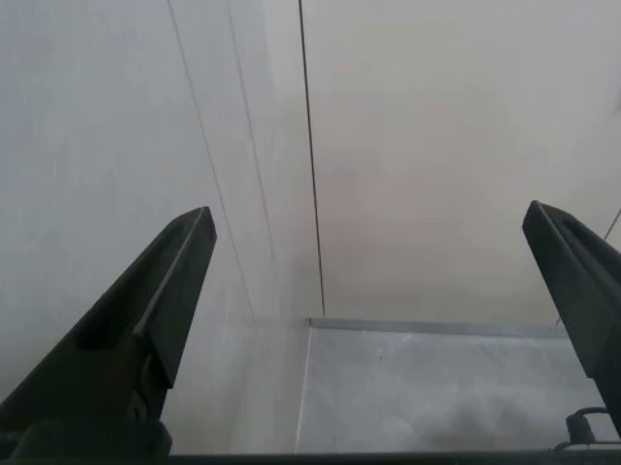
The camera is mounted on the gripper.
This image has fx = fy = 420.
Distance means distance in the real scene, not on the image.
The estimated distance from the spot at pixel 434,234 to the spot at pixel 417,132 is 19 cm.
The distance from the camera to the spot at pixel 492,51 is 47 cm.
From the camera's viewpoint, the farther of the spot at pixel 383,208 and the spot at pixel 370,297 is the spot at pixel 370,297.
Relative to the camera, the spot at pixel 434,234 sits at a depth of 68 cm.
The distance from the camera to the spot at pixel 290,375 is 69 cm.
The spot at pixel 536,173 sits 58 cm from the camera.
